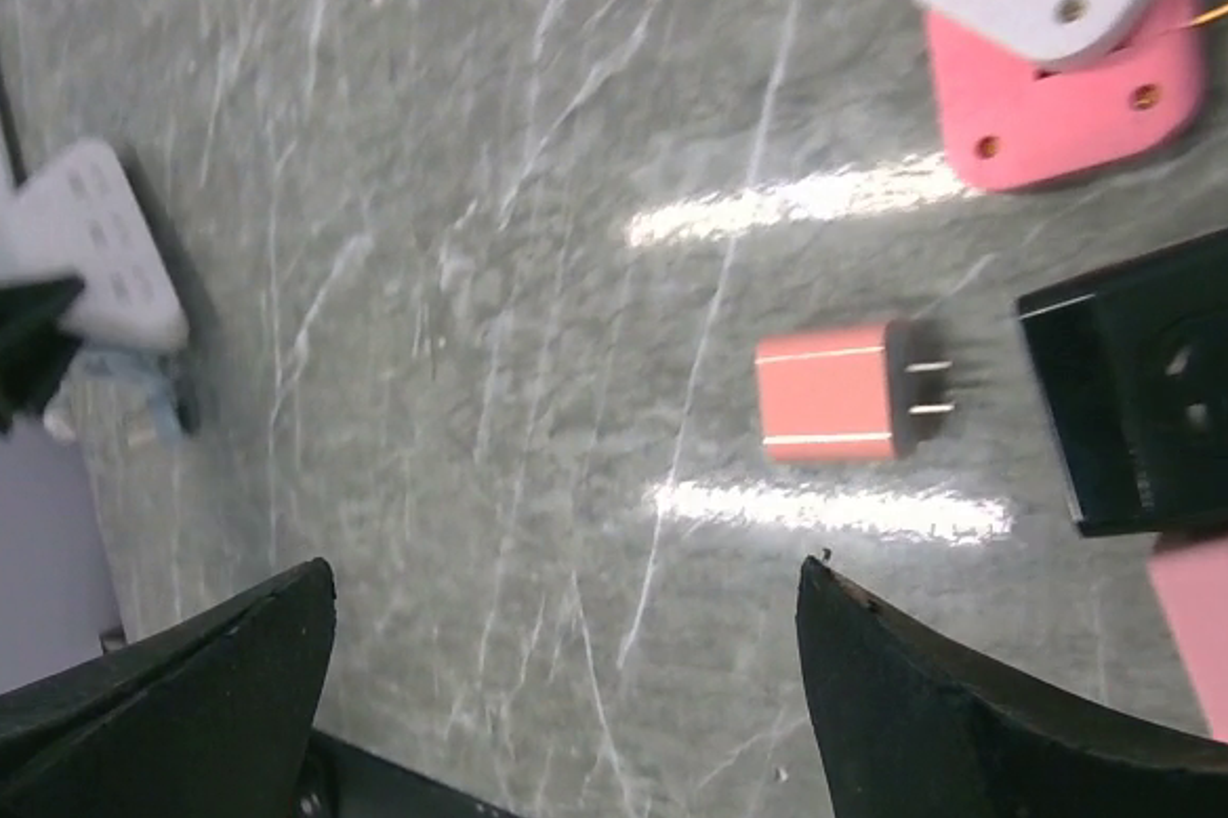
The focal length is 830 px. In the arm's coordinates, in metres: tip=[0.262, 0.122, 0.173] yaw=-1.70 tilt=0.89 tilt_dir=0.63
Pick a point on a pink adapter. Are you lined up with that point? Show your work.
Pink adapter: pixel (827, 390)
Spot straight below the gripper: (868, 444)
Error right in the picture ~ -0.014 m
Error up in the picture ~ 0.015 m
Picture right, in the arm's axes = (cos(yaw), sin(yaw)) = (cos(-1.70), sin(-1.70)) = (-0.129, -0.992)
Picture up, in the arm's axes = (-sin(yaw), cos(yaw)) = (0.992, -0.129)
Move = error right * picture right + error up * picture up = -0.014 * (-0.129, -0.992) + 0.015 * (0.992, -0.129) = (0.017, 0.012) m
Goal = tip + move = (0.262, 0.122) + (0.017, 0.012) = (0.279, 0.134) m
Length of the move = sqrt(0.017**2 + 0.012**2) = 0.021 m
Lined up (within 0.02 m)? 0.021 >= 0.02, so no
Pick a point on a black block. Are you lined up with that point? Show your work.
Black block: pixel (1142, 398)
Spot straight below the gripper: (868, 444)
Error right in the picture ~ 0.071 m
Error up in the picture ~ 0.026 m
Picture right, in the arm's axes = (cos(yaw), sin(yaw)) = (cos(-1.70), sin(-1.70)) = (-0.129, -0.992)
Picture up, in the arm's axes = (-sin(yaw), cos(yaw)) = (0.992, -0.129)
Move = error right * picture right + error up * picture up = 0.071 * (-0.129, -0.992) + 0.026 * (0.992, -0.129) = (0.017, -0.074) m
Goal = tip + move = (0.262, 0.122) + (0.017, -0.074) = (0.279, 0.048) m
Length of the move = sqrt(0.017**2 + (-0.074)**2) = 0.076 m
Lined up (within 0.02 m)? 0.076 >= 0.02, so no
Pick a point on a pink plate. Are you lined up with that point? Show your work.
Pink plate: pixel (1058, 114)
Spot straight below the gripper: (868, 444)
Error right in the picture ~ 0.038 m
Error up in the picture ~ 0.090 m
Picture right, in the arm's axes = (cos(yaw), sin(yaw)) = (cos(-1.70), sin(-1.70)) = (-0.129, -0.992)
Picture up, in the arm's axes = (-sin(yaw), cos(yaw)) = (0.992, -0.129)
Move = error right * picture right + error up * picture up = 0.038 * (-0.129, -0.992) + 0.090 * (0.992, -0.129) = (0.084, -0.049) m
Goal = tip + move = (0.262, 0.122) + (0.084, -0.049) = (0.346, 0.073) m
Length of the move = sqrt(0.084**2 + (-0.049)**2) = 0.097 m
Lined up (within 0.02 m)? 0.097 >= 0.02, so no
